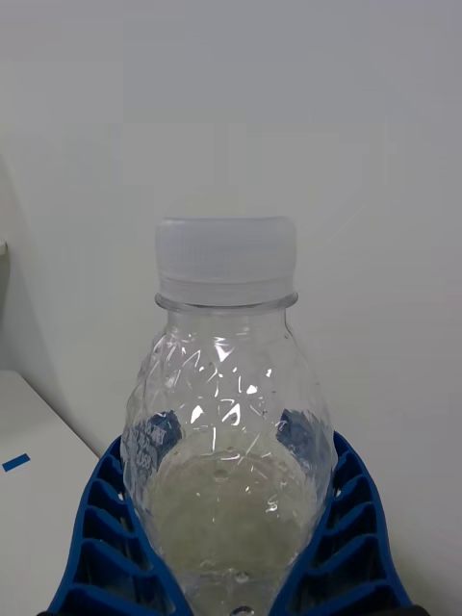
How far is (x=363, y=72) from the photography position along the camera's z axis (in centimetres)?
24.1

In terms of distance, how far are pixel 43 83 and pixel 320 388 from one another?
502 millimetres

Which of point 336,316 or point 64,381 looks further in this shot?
point 64,381

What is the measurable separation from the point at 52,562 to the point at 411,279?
20.24 inches

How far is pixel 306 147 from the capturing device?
27.7cm

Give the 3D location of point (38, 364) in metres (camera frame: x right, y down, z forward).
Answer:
(-0.353, 0.101, 0.707)

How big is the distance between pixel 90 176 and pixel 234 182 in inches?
8.77

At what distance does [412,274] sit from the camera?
248 mm

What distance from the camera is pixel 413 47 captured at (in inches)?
8.69

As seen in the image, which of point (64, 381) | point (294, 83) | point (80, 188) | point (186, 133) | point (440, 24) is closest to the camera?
point (440, 24)

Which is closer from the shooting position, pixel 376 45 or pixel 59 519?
pixel 376 45

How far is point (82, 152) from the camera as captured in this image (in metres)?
0.46

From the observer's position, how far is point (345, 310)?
0.937ft

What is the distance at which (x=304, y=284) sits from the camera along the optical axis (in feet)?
0.99

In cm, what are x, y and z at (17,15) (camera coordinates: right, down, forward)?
(-26.7, -37.7, 47.9)

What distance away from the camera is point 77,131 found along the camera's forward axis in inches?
17.92

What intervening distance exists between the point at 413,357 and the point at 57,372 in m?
0.59
